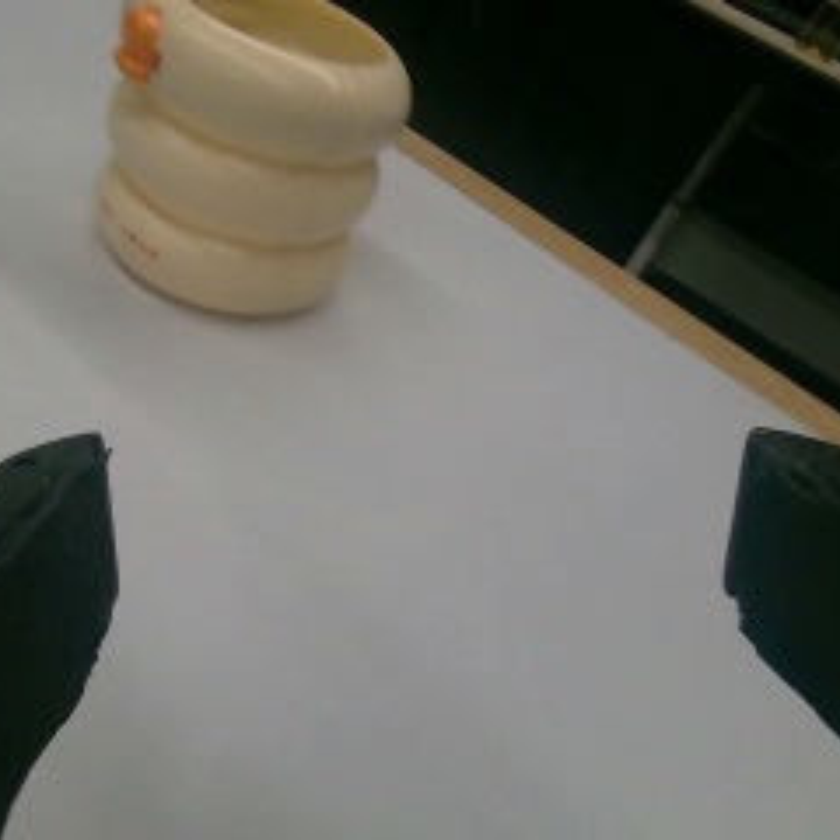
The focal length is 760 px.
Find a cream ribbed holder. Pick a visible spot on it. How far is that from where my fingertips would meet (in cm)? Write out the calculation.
Where the fingertips would meet: pixel (415, 464), depth ≈ 11.2 cm
Cream ribbed holder: pixel (260, 92), depth ≈ 23.3 cm
Ahead = object depth − fingertip depth = 23.3 − 11.2 = 12.1 cm
Right of the fingertips ≈ -3.8 cm
Down from the fingertips ≈ -10.7 cm
Distance = √(ahead² + right² + down²) = √(12.1² + (-3.8)² + (-10.7)²) = 16.6 cm
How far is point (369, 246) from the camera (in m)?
0.38
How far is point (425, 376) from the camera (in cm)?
31.5
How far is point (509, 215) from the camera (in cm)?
52.2
